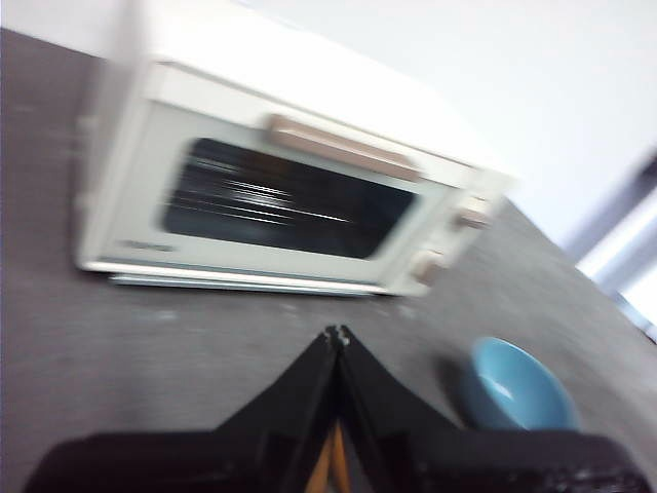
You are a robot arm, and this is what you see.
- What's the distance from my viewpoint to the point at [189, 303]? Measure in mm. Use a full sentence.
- In camera coordinates, the point at [189, 303] has a depth of 408 millimeters.
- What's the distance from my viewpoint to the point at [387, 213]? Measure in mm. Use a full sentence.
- In camera coordinates, the point at [387, 213] has a depth of 433 millimeters.
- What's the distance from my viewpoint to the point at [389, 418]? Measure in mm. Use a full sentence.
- In camera coordinates, the point at [389, 418] has a depth of 81 millimeters.
